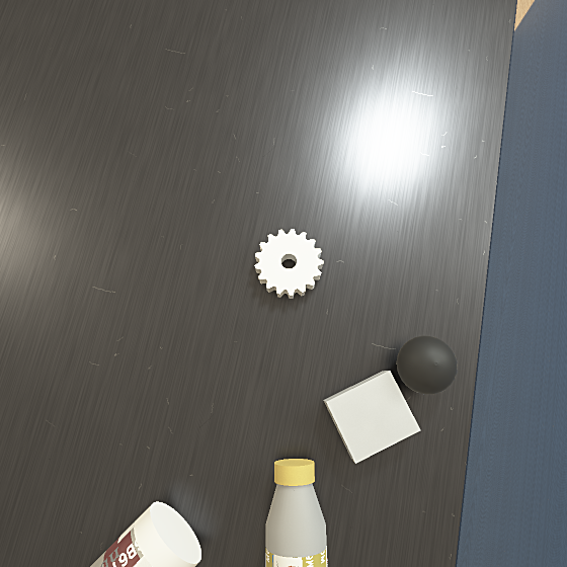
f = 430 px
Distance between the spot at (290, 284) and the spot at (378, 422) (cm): 12.8cm
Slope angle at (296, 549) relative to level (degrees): 1 degree
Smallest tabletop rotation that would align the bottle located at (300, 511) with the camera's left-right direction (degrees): 89 degrees
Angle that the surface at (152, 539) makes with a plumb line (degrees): 69 degrees
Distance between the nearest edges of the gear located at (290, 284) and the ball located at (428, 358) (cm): 8.6cm
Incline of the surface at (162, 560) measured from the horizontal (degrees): 12 degrees
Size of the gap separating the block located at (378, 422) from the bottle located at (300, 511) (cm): 2.7cm
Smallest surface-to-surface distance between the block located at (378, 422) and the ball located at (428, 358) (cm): 0.6cm
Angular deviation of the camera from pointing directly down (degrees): 12 degrees
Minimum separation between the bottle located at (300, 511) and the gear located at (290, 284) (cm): 12.9cm
